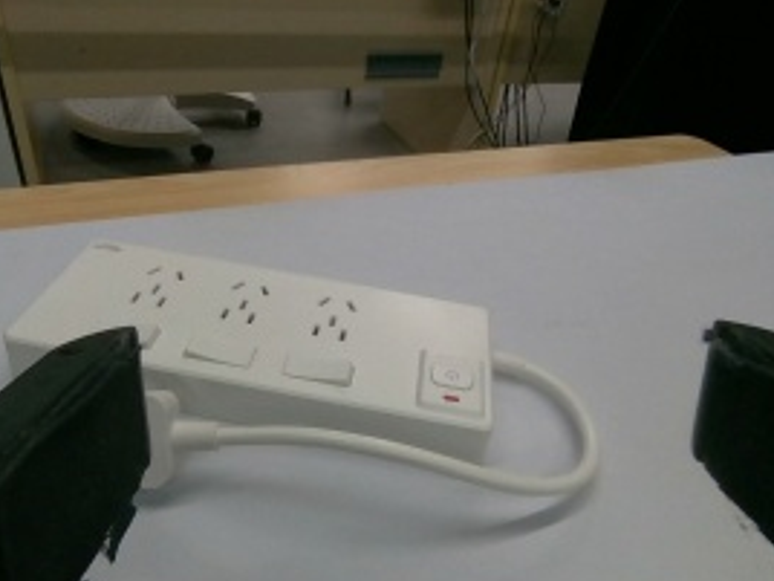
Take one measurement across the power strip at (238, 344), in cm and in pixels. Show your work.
True span ≈ 21.2 cm
Edges: (29, 307), (489, 389)
Span in the image = √((489 − 29)² + (389 − 307)²) = 467 px
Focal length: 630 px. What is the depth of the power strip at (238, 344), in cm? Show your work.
Distance = focal length × true span ÷ span in the image = 630 × 21.2 ÷ 467 = 28.6 cm
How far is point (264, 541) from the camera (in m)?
0.233
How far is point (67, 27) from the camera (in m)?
1.242
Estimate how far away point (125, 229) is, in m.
0.389
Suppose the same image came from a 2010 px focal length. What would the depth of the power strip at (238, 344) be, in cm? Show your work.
Distance = focal length × true span ÷ span in the image = 2010 × 21.2 ÷ 467 = 91.2 cm
